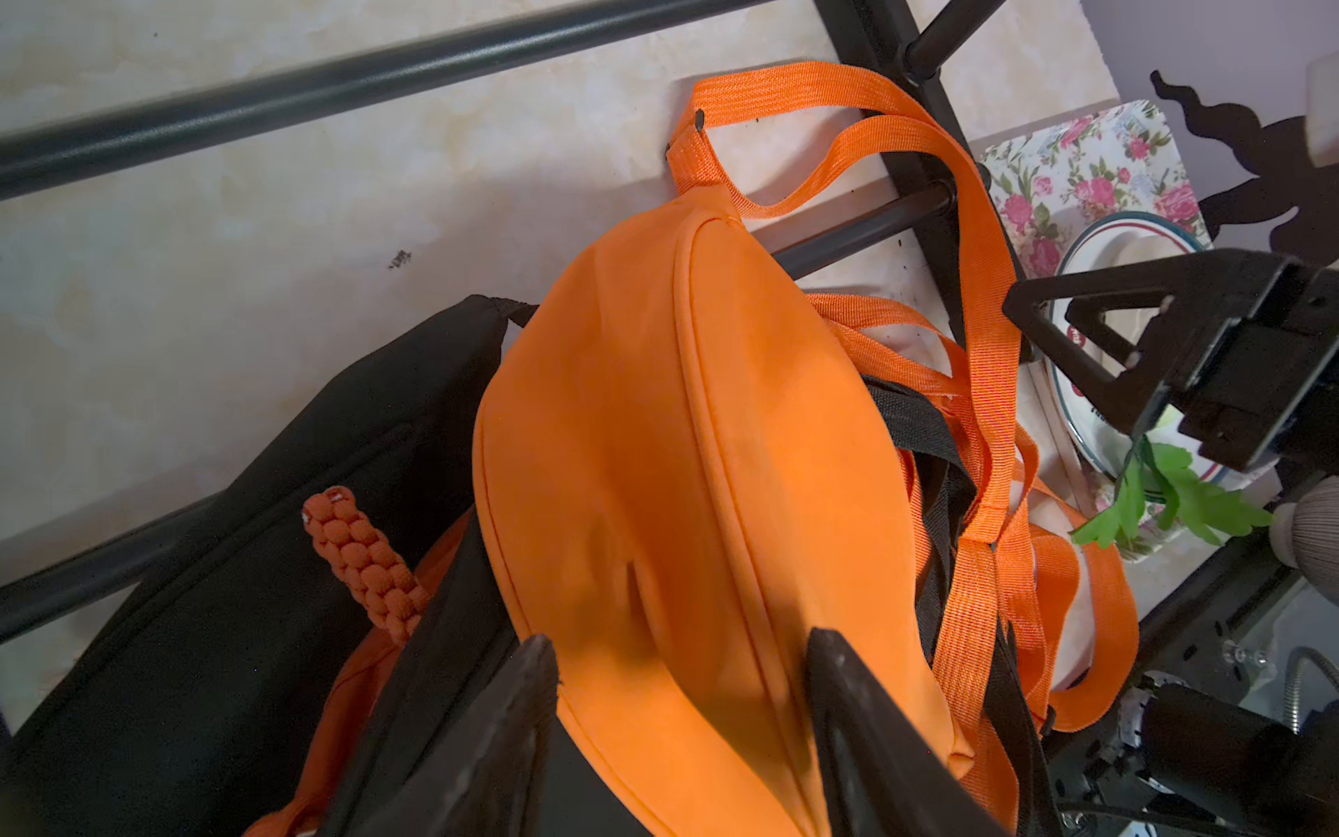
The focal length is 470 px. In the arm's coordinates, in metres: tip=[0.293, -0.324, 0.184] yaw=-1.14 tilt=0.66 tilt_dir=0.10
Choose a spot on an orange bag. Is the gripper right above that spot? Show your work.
Orange bag: pixel (689, 471)
Going straight down, the gripper lands at: (658, 640)
Error right in the image ≈ 0.003 m
Error up in the image ≈ 0.037 m
Image right, in the arm's axes = (cos(yaw), sin(yaw)) = (cos(-1.14), sin(-1.14)) = (0.418, -0.909)
Image up, in the arm's axes = (-sin(yaw), cos(yaw)) = (0.909, 0.418)
Move = error right × image right + error up × image up = 0.003 × (0.418, -0.909) + 0.037 × (0.909, 0.418) = (0.035, 0.013) m
New position = tip + move = (0.293, -0.324) + (0.035, 0.013) = (0.328, -0.311) m
Distance to move = √(0.035² + 0.013²) = 0.037 m
Lined up (within 0.02 m)? 0.037 ≥ 0.02, so no
